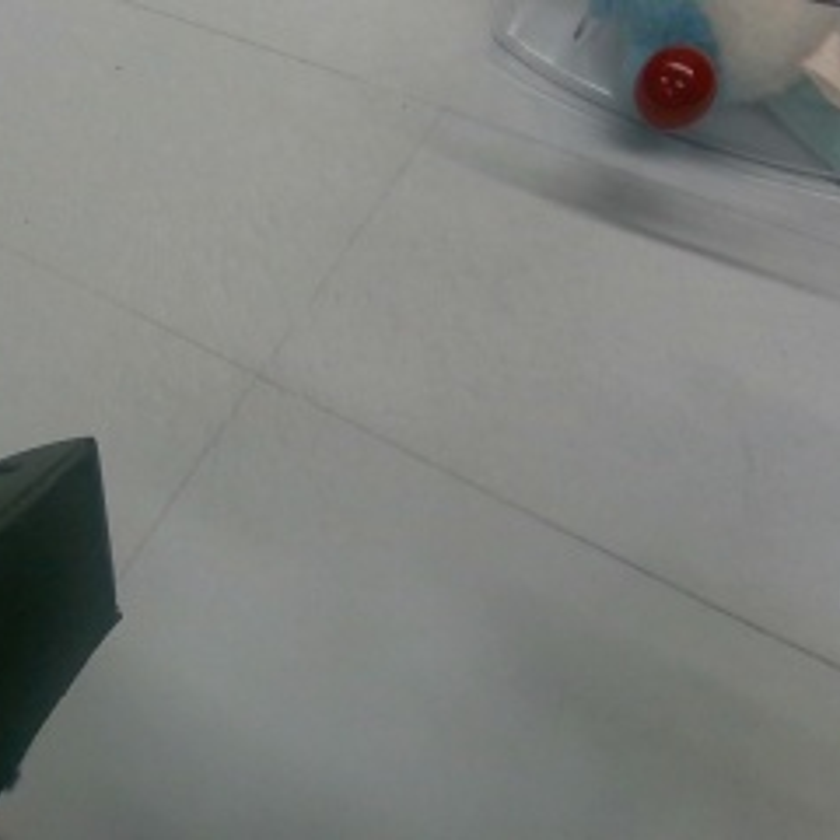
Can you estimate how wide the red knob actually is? Approximately 1.6 centimeters.
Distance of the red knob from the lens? Close to 16.0 centimeters.
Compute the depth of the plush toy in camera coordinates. About 16.9 centimeters from the camera.
